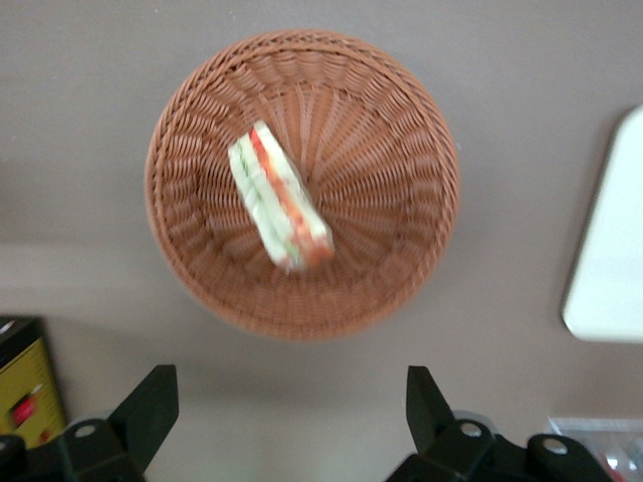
<question>Are my finger tips less than 0.5 m off from the basket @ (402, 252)? (Y/N)</question>
<answer>Y.</answer>
<question>Distance between end-effector fingertips and the sandwich, in metres? A rough figure will do.</question>
<answer>0.19 m.</answer>
<question>Say whether the arm needs to shift left or right to align with the tray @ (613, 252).</question>
<answer>Right.</answer>
<question>With 0.49 m more along my pointing direction, would I still be short of the tray? (Y/N)</question>
<answer>N.</answer>
